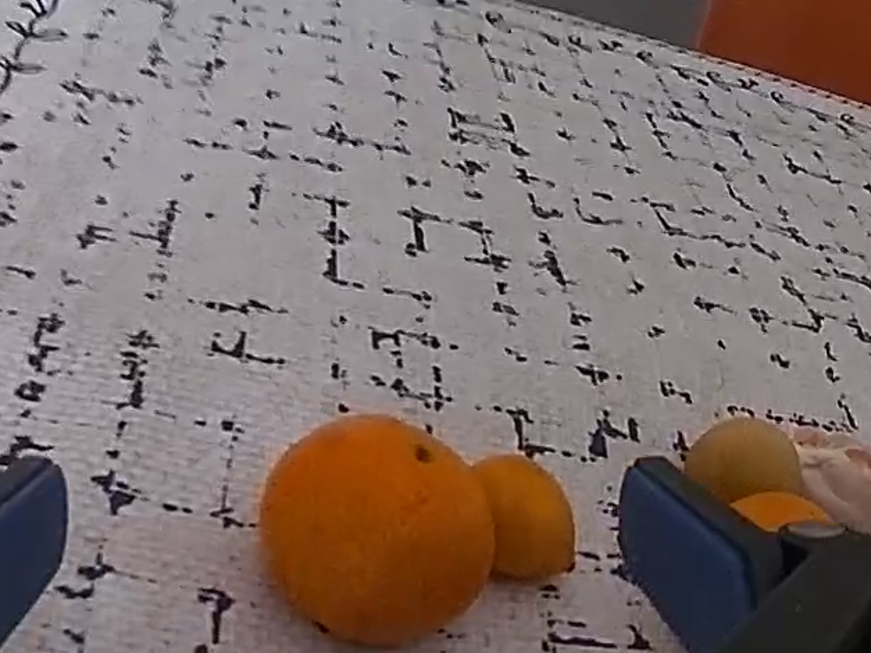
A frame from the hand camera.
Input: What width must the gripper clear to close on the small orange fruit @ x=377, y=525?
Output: 4.1 centimetres
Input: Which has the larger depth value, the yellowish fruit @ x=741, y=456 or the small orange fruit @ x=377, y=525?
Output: The yellowish fruit
